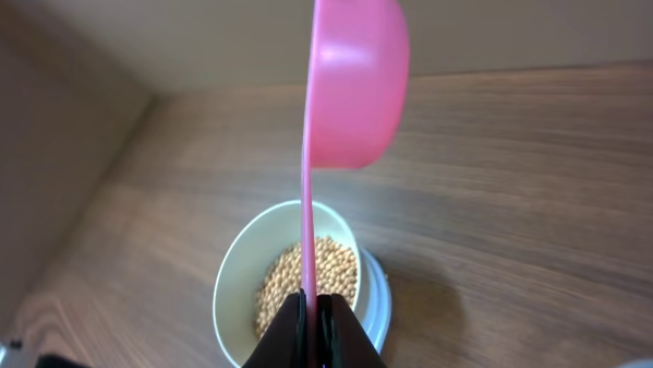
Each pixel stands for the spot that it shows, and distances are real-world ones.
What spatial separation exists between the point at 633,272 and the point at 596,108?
16.7 centimetres

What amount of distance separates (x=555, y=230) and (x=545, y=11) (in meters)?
0.22

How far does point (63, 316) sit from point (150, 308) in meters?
0.27

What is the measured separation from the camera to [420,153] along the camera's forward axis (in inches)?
17.46

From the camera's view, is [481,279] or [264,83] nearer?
[481,279]

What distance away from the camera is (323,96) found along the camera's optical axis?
11.4 centimetres

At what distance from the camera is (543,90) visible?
400 millimetres

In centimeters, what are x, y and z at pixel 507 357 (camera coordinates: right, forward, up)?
(15.4, 30.3, -14.7)

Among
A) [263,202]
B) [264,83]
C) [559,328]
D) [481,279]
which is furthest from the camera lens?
[264,83]

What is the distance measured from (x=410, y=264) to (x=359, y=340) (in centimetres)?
33.2

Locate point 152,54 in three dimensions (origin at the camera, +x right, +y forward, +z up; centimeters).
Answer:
(-38.6, 76.4, 28.7)

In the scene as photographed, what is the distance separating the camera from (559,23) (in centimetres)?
36.1

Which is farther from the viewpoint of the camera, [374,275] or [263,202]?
[263,202]

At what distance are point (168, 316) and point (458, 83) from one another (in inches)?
21.13

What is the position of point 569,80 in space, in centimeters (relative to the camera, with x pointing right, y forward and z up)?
(26.7, 39.1, 11.4)

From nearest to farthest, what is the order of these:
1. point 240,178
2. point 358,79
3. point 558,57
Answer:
point 358,79 → point 558,57 → point 240,178

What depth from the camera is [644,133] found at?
331 millimetres

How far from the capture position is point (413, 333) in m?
0.35

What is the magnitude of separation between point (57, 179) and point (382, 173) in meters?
0.81

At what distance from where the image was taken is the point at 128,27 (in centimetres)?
69.9

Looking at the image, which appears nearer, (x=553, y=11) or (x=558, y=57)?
(x=553, y=11)

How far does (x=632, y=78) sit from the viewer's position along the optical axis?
1.175 ft

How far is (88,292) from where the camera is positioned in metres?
0.68
